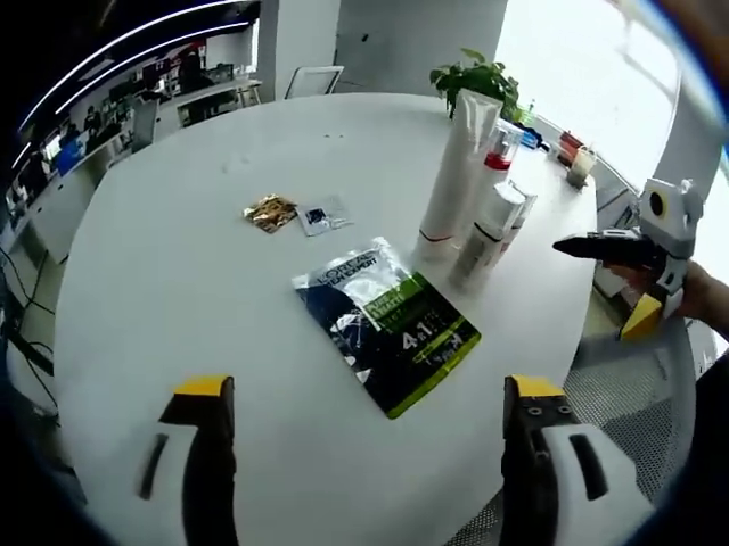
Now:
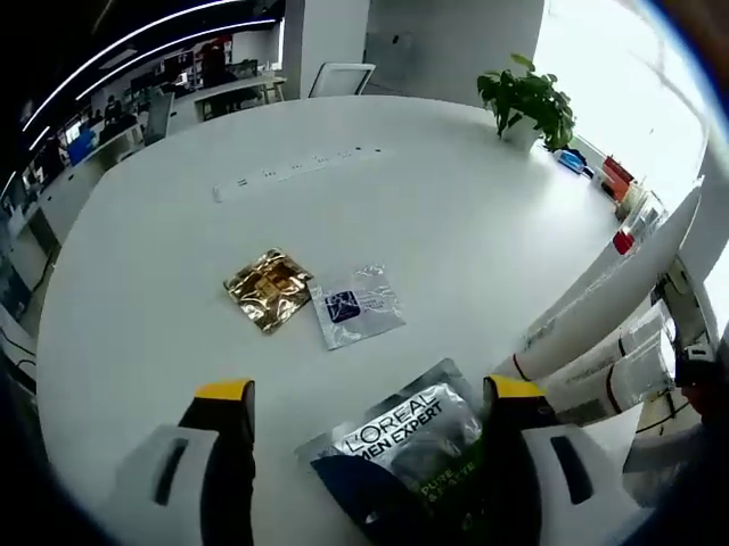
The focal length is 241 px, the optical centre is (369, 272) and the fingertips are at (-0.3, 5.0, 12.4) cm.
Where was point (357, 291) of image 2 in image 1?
[325, 209]
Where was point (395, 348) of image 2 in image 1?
[348, 234]
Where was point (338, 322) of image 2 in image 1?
[313, 222]
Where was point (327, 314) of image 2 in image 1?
[306, 220]
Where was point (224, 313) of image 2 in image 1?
[242, 227]
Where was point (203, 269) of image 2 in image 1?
[224, 208]
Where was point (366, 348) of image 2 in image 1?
[330, 235]
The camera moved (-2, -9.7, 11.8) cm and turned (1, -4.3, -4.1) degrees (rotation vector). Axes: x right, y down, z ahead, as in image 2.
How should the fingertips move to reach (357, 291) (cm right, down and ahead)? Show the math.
In image 1: (325, 209)
Lens distortion: small
Without the rotation = (325, 209) rotated by (-1, 4.3, 4.1) degrees = (348, 212)
Shift in y = 212 - 291 = -79 px
Pixels from centre = 212 - 272 = -60 px
Depth = (focal length · move down - pixels from centre · move ahead) / shift = (241 · (-9.7) - (-60) · 11.8) / (-79) = (-2337.7 - (-708)) / (-79) = -1629.7 / (-79) = 20.6 cm
Right of the camera = (x - centre x) · depth / focal length = (357 - 369) · 20.6 / 241 = -1.0 cm
Down from the camera = (y - centre y) · depth / focal length = (291 - 272) · 20.6 / 241 = 1.6 cm
Offset = (right, down, depth) - fingertips = (-1.0, 1.6, 20.6) - (-0.3, 5.0, 12.4) = (-0.7, -3.4, 8.2) cm
Between the fingers? no
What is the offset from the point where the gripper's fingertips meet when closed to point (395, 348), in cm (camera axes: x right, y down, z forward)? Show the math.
In image 1: (348, 234)
Lens distortion: small
Without the rotation = (348, 234) rotated by (-1, 4.3, 4.1) degrees = (369, 238)
Shift in y = 238 - 348 = -110 px
Pixels from centre = 238 - 272 = -34 px
Depth = (focal length · move down - pixels from centre · move ahead) / shift = (241 · (-9.7) - (-34) · 11.8) / (-110) = (-2337.7 - (-401.2)) / (-110) = -1936.5 / (-110) = 17.6 cm
Right of the camera ≈ 2.0 cm
Down from the camera ≈ 5.8 cm
Offset = (right, down, depth) - fingertips = (2.0, 5.8, 17.6) - (-0.3, 5.0, 12.4) = (2.3, 0.8, 5.2) cm
Between the fingers? no
